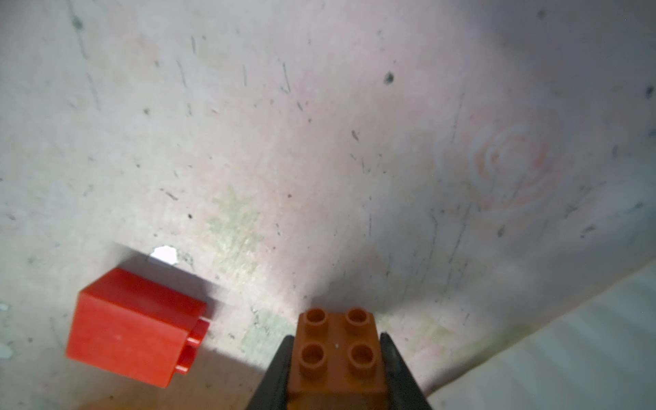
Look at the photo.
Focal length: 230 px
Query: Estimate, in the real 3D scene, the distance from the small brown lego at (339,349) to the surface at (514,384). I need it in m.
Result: About 0.083 meters apart.
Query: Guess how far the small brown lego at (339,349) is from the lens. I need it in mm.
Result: Its depth is about 81 millimeters.
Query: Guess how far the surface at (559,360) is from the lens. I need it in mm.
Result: The surface at (559,360) sits about 96 millimeters away.
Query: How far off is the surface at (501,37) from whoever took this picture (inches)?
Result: About 2.9 inches from the camera.
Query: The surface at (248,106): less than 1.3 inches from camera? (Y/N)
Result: N.
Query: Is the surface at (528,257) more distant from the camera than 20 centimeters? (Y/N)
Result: N.
